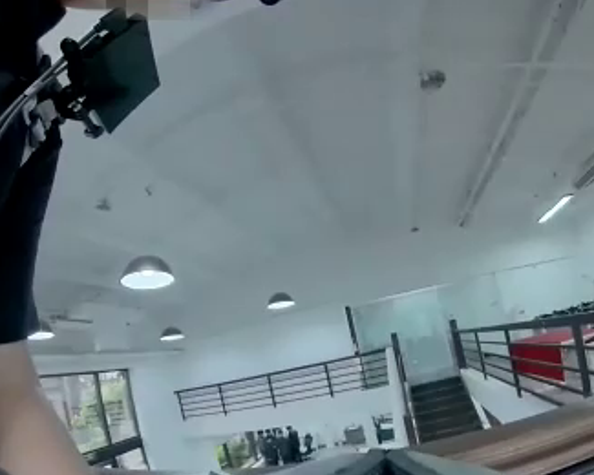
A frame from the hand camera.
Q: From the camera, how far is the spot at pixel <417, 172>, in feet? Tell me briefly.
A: The spot at pixel <417, 172> appears at a camera distance of 12.9 feet.
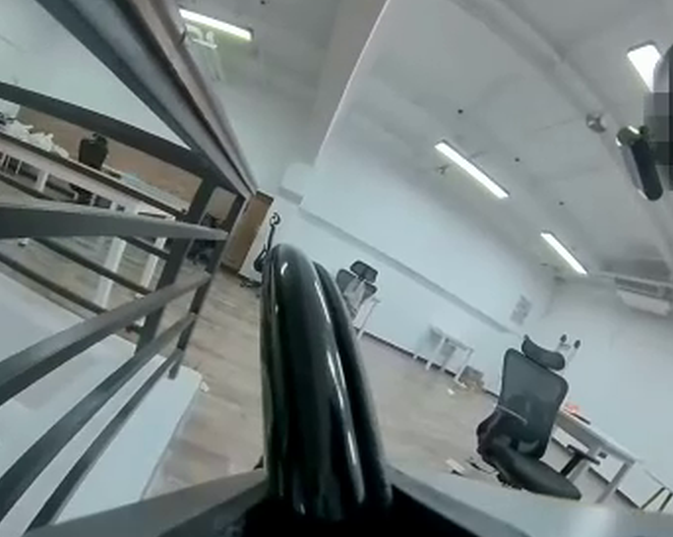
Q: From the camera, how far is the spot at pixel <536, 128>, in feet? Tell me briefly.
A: The spot at pixel <536, 128> appears at a camera distance of 10.2 feet.
